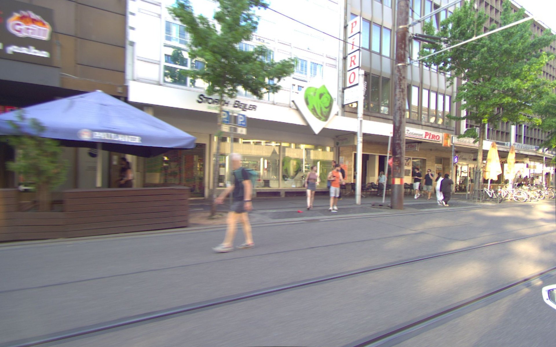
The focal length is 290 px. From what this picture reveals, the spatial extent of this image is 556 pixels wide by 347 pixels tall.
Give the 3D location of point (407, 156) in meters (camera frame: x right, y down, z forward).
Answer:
(8.97, -1.26, 20.02)

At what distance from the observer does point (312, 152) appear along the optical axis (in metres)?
17.0

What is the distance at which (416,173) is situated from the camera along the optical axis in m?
17.3

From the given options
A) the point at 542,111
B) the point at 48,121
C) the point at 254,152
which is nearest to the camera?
the point at 48,121

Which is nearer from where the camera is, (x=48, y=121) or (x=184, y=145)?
(x=48, y=121)

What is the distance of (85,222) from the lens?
6043mm

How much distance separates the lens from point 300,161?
16.6 meters

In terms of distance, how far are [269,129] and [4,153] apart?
1313 centimetres

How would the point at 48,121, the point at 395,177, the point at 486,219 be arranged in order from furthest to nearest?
the point at 395,177 → the point at 486,219 → the point at 48,121

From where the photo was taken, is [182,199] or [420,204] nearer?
[182,199]

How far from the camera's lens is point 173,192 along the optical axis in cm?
707

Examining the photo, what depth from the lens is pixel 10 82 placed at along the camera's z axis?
7.97m

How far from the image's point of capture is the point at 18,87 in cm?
841

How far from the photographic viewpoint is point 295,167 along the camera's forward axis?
15.4 m

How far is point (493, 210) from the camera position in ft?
40.1

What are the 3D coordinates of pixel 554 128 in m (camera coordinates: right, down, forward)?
(22.68, -3.71, 23.52)

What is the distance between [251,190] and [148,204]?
2.88 metres

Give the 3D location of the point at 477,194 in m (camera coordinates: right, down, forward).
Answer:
(11.50, 1.04, 16.62)

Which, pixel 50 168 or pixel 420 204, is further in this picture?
pixel 420 204

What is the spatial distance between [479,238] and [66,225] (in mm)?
9442

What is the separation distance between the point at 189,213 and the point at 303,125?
6.96m

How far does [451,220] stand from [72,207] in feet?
34.9

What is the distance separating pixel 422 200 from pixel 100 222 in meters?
14.3
